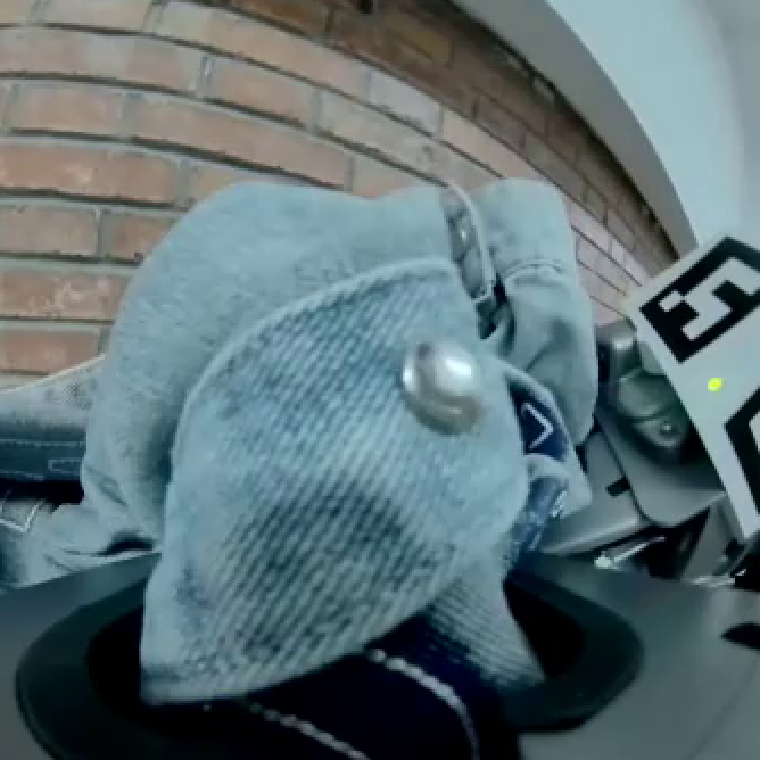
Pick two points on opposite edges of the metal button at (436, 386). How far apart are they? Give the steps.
Actual span ≈ 1.9 cm
Endpoints: (401, 386), (481, 386)
Apparent span = 481 − 401 = 80 px
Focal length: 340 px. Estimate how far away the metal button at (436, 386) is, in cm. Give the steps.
Depth = focal length × actual span ÷ apparent span = 340 × 1.9 ÷ 80 = 8.1 cm
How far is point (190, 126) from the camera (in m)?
0.264
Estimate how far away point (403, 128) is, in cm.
36.1
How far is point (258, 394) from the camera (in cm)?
7.8
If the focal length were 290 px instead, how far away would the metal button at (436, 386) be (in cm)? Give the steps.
Depth = focal length × actual span ÷ apparent span = 290 × 1.9 ÷ 80 = 6.9 cm
